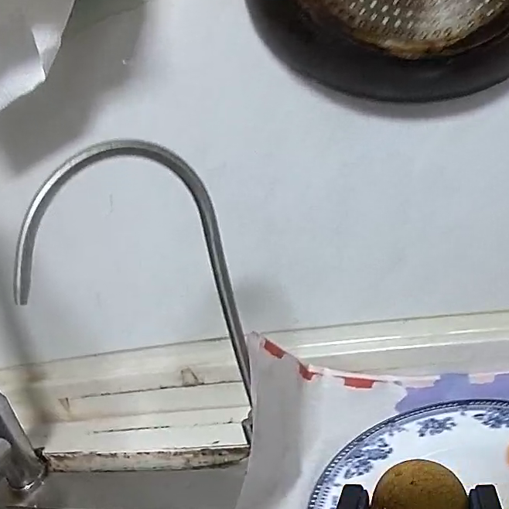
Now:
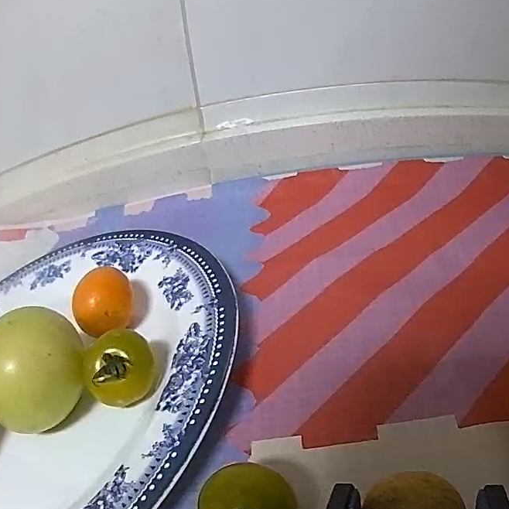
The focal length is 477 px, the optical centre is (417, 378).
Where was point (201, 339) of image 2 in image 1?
out of view
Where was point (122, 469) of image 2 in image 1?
out of view
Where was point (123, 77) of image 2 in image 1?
[479, 276]
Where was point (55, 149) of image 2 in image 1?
[403, 318]
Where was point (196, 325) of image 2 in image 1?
out of view
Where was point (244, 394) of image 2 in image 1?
out of view
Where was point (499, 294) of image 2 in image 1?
out of view
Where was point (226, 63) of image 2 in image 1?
out of view
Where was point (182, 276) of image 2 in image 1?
out of view
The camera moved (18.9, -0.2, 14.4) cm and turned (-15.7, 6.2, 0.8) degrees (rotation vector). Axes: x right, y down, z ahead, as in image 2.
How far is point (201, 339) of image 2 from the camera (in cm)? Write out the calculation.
In image 1: out of view, so can't triangulate
Estimated depth: about 17.3 cm
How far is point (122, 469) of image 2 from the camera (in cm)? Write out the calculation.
In image 1: out of view, so can't triangulate
Estimated depth: about 13.6 cm
